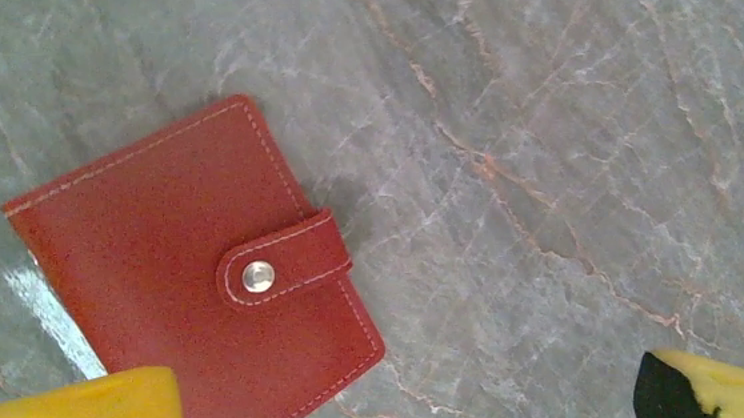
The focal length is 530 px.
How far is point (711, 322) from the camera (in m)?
0.250
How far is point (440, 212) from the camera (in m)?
0.199
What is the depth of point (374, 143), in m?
0.188
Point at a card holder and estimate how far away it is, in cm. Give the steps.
Position in the image: (166, 252)
Opposite edges: (96, 352), (312, 208)
Apparent span = sqrt((312 - 96)^2 + (352 - 208)^2) = 260 px
Actual span: about 7.5 cm
Distance from the camera = focal length * actual span / apparent span = 530 * 7.5 / 260 = 15.3 cm
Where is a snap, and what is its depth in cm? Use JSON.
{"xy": [260, 278], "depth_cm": 15.8}
